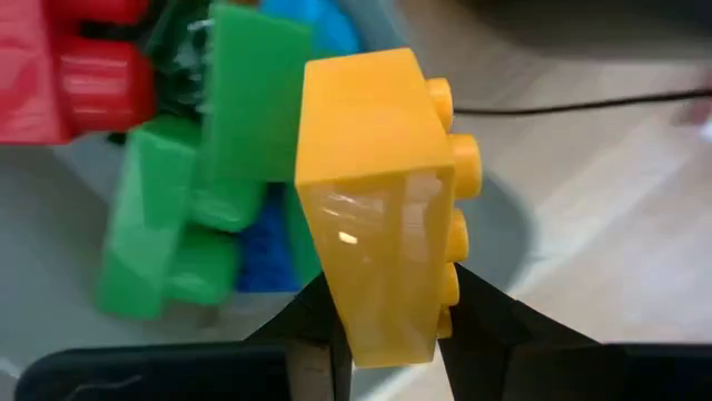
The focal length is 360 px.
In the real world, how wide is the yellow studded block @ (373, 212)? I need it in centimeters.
I'd say 2.4 cm.
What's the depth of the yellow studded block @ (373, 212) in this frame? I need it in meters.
Maybe 0.058 m.
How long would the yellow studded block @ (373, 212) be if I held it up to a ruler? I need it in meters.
0.071 m end to end.
